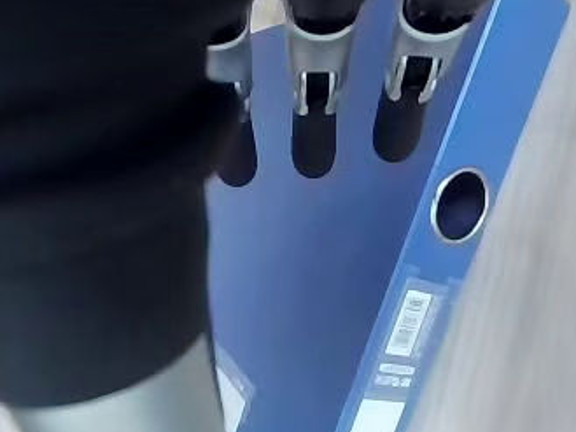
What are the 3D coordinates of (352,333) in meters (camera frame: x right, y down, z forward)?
(0.025, 0.044, 0.197)

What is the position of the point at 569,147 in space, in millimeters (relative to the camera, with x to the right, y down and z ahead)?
(84, -20, 167)

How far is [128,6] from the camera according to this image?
4.8 cm

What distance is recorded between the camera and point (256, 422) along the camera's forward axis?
235 mm

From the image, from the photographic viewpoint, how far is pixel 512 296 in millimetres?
168

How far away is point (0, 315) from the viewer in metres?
0.050

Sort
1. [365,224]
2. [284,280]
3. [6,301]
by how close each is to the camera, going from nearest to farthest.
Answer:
1. [6,301]
2. [365,224]
3. [284,280]

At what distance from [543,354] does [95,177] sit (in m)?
0.144

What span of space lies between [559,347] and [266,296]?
0.452 ft

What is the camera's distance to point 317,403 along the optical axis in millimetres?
203

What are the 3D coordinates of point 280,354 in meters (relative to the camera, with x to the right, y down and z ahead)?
(-0.003, 0.063, 0.232)

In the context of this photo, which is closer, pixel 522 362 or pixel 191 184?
pixel 191 184

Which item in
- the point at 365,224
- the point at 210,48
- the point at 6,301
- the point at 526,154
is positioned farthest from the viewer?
the point at 365,224

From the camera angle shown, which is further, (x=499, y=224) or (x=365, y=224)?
(x=365, y=224)

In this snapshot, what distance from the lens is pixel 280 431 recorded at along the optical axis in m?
0.218

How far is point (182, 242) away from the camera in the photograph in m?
0.057

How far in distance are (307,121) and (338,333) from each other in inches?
3.27

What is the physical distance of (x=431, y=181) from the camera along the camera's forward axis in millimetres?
181

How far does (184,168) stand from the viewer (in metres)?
0.055

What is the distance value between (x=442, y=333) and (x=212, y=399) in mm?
138

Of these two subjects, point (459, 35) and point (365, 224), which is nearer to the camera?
point (459, 35)

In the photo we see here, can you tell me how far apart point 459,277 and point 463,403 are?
0.143 ft

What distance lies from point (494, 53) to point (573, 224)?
0.196 feet
